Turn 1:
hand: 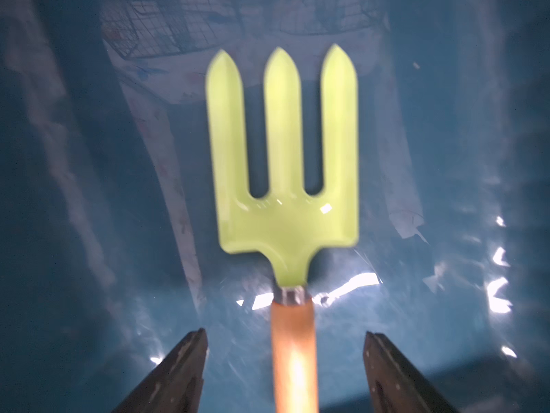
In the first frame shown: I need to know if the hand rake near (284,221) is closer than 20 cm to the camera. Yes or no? Yes.
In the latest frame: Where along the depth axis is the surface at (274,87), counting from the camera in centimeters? 11.1
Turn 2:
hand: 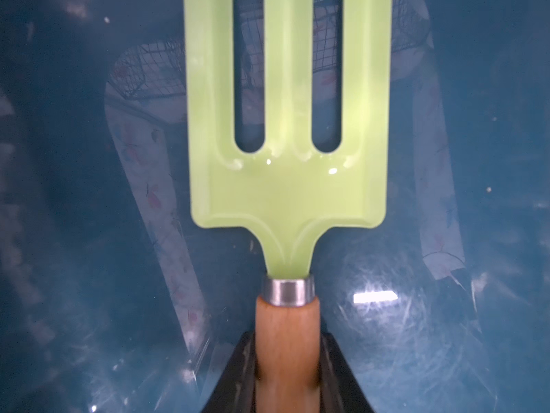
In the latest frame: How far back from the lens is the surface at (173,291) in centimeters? 9.3
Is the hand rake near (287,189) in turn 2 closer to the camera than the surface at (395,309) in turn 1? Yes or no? Yes.
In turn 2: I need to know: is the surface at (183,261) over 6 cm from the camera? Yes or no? Yes.
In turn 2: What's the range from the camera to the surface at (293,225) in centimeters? 8.3
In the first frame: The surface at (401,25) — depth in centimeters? 10.9
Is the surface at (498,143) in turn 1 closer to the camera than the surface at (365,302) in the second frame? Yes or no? No.
